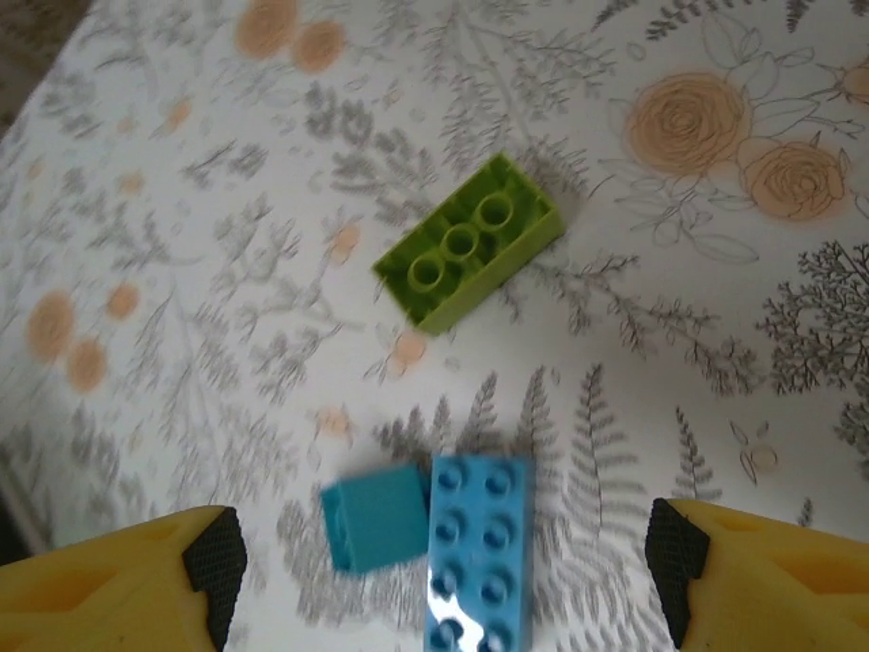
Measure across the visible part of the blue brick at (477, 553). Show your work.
True size: about 3.3 cm
Edges: (430, 553), (531, 555)
Apparent size = sqrt((531 - 430)^2 + (555 - 553)^2) = 101 px
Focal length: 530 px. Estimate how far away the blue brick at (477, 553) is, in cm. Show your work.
Distance from the camera = focal length * true size / apparent size = 530 * 3.3 / 101 = 17.3 cm
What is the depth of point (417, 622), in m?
0.190
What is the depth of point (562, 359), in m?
0.188
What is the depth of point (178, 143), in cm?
28.3
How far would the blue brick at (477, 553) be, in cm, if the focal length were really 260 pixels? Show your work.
Distance from the camera = focal length * true size / apparent size = 260 * 3.3 / 101 = 8.5 cm
